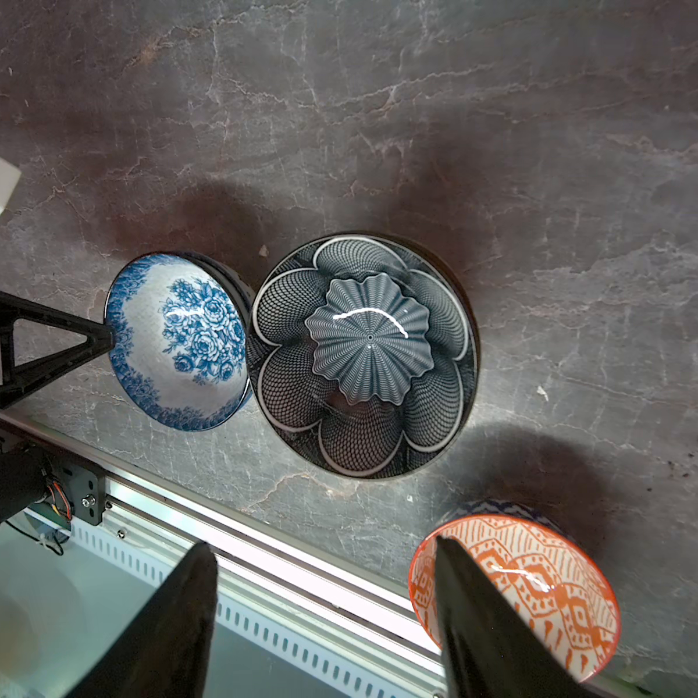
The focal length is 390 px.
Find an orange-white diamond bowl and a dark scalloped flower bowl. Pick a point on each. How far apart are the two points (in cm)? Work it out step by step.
Orange-white diamond bowl: at (536, 599), depth ~ 27.6 cm
Dark scalloped flower bowl: at (363, 357), depth ~ 23.2 cm
Difference in the image plane ~ 20.4 cm
Depth difference = 27.6 - 23.2 = 4.4 cm
Distance = sqrt(difference in the image plane**2 + depth difference**2) = sqrt(20.4**2 + 4.4**2) = 20.9 cm
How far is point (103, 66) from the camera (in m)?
0.318
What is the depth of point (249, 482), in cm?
36.6
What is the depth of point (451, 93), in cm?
23.9
